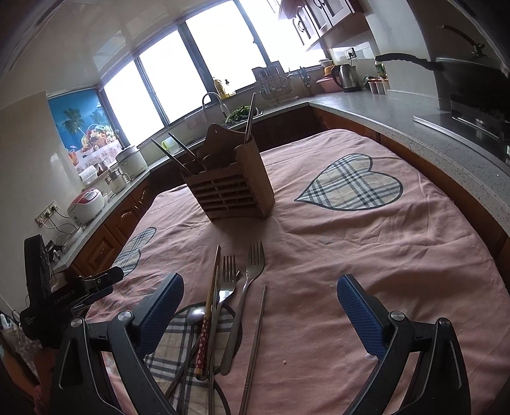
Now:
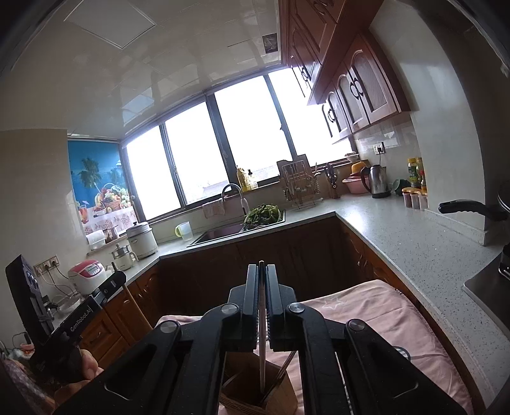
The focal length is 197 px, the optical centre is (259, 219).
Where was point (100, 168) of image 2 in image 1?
[81, 113]
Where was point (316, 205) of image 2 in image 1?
[292, 102]
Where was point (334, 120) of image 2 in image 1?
[303, 30]
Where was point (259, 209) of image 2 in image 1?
[238, 110]
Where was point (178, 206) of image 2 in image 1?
[162, 126]
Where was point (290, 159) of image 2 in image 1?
[264, 66]
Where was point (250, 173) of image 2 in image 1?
[227, 82]
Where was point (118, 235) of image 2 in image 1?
[108, 167]
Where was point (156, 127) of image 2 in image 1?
[131, 62]
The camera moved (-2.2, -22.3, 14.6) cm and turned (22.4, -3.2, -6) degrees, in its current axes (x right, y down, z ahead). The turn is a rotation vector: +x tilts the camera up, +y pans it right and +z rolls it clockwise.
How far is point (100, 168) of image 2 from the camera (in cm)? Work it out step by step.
In image 1: (81, 113)
Lens distortion: too large to triangulate
Depth by eye ≈ 163.1 cm
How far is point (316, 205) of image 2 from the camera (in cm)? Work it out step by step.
In image 1: (292, 102)
Lens distortion: too large to triangulate
Depth by eye ≈ 151.5 cm
